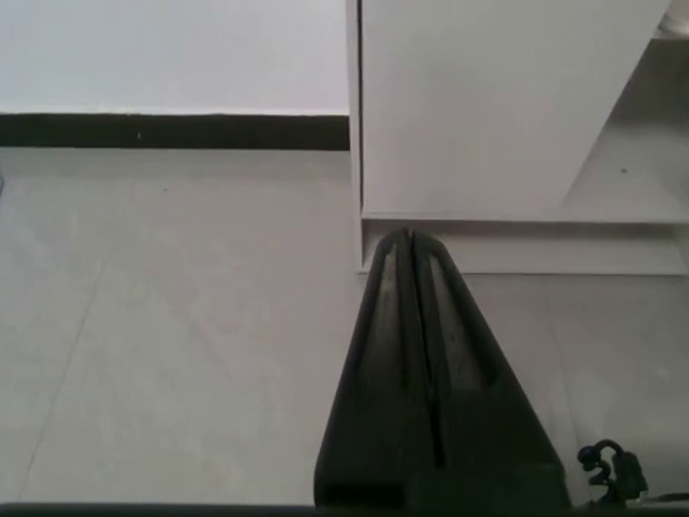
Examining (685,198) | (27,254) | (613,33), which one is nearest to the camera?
(613,33)

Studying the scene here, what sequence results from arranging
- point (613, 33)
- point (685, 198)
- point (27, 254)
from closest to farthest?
1. point (613, 33)
2. point (685, 198)
3. point (27, 254)

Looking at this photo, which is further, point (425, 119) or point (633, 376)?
point (633, 376)

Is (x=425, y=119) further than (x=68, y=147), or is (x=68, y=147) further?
(x=68, y=147)

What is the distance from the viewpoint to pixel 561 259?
584 millimetres

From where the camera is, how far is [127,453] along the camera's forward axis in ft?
1.595

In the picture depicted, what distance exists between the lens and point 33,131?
69.0 centimetres

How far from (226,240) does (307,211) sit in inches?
4.54

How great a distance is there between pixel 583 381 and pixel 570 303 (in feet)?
0.325

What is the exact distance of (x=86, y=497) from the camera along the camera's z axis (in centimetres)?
46.8

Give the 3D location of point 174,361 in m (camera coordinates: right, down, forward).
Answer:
(-0.193, 0.116, 0.538)

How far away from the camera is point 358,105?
0.373 metres

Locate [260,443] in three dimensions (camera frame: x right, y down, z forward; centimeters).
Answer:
(-8.8, 19.1, 48.7)

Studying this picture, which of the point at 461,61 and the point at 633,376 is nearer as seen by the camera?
the point at 461,61

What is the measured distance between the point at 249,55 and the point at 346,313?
0.343 m

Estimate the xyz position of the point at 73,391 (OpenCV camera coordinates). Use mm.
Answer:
(-295, 145, 522)

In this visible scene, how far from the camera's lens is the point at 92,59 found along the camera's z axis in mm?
606

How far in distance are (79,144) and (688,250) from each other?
2.777 feet

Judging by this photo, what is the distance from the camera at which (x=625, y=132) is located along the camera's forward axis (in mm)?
536

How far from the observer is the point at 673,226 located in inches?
22.76

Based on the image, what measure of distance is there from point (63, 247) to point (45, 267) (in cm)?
3.3

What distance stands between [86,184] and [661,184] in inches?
29.00

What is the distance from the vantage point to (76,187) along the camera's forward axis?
2.227 ft
